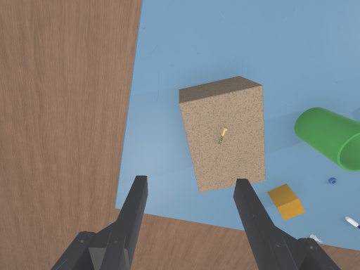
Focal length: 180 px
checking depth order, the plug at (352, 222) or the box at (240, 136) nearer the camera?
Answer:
The box.
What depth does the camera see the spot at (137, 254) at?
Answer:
169.0 cm.
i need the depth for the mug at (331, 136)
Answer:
26.0 cm.
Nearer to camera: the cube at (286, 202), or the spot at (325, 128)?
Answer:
The spot at (325, 128).
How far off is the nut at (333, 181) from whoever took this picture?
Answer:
39.3 cm.
